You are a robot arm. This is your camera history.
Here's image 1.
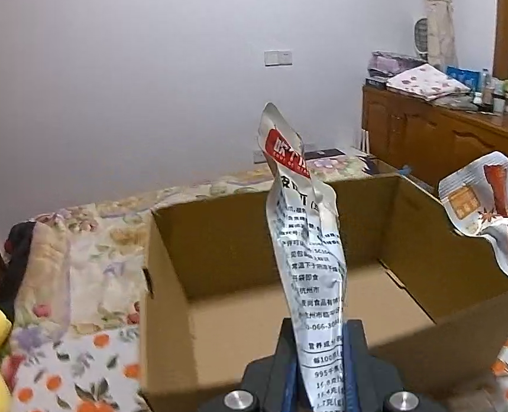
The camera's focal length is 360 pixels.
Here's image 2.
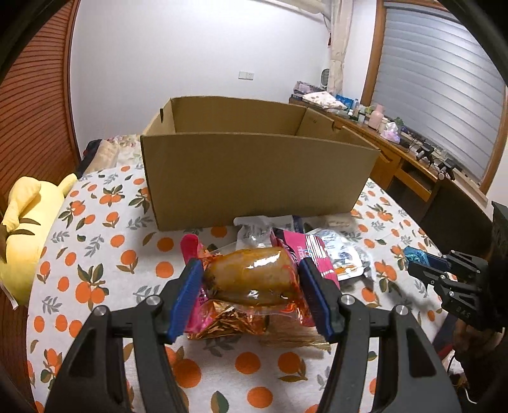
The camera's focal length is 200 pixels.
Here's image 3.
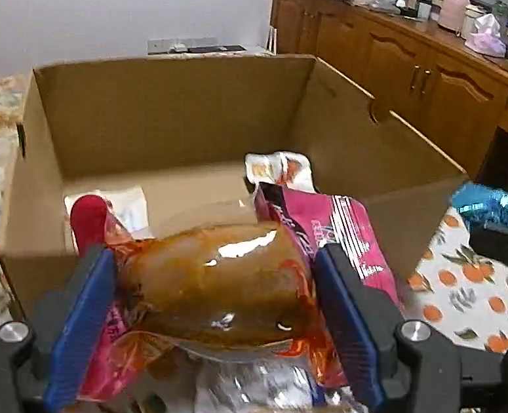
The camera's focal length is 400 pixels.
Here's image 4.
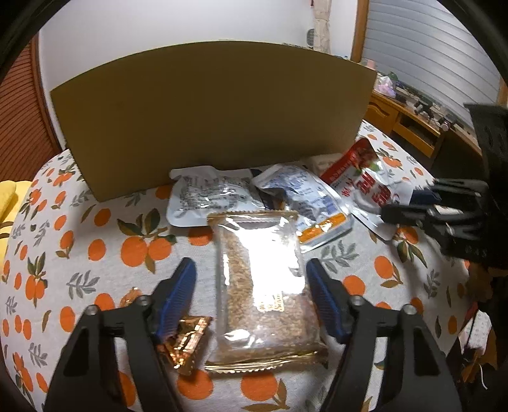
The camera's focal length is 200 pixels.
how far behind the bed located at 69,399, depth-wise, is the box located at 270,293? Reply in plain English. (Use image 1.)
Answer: The box located at 270,293 is 5.0 in farther back.
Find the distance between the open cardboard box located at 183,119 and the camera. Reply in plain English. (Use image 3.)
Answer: 15.8 in or so.
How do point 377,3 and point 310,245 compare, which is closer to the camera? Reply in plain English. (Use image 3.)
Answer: Point 310,245 is closest.
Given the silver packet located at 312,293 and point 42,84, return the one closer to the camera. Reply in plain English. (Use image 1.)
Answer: The silver packet located at 312,293 is in front.
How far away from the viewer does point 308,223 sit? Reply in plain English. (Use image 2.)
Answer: 10.6 in.
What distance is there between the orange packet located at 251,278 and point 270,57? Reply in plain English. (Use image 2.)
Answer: About 89.5 in, straight-line.
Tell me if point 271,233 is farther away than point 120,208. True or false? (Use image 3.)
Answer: false
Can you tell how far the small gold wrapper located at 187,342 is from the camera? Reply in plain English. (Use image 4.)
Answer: I'd estimate 3.1 in.
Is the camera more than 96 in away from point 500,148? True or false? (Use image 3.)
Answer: false
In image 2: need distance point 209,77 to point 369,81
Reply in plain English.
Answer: 63.1 in or so.
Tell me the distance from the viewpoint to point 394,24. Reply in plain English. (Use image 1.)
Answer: Maybe 81.2 in.
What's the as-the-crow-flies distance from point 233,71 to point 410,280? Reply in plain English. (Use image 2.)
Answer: Roughly 83.8 in.
